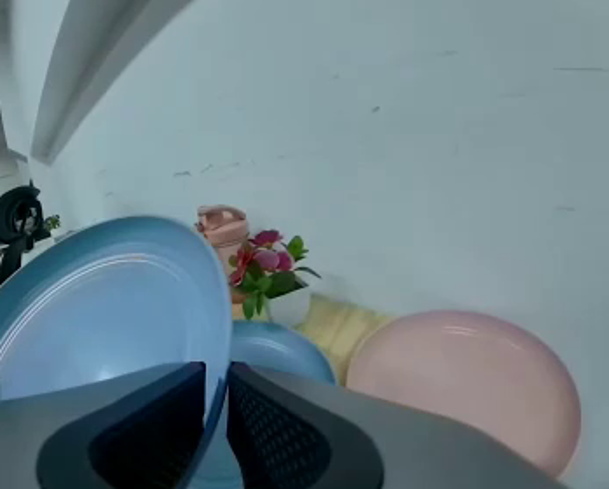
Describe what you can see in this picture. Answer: A gripper is at a blue plate, with another blue plate, a pink plate, a pink container and a small pot of flowers near a pale, scuffed surface.
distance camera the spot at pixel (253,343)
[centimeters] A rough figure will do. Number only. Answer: 34
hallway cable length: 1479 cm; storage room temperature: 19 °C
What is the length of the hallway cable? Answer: 1479 cm
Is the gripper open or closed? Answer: The gripper is closed on the rim of a blue plate.
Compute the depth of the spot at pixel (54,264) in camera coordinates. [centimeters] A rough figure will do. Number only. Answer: 15
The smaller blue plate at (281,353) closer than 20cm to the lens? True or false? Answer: false
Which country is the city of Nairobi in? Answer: Nairobi is in Kenya.
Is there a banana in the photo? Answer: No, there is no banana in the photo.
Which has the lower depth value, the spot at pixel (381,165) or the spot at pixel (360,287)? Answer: spot at pixel (381,165)
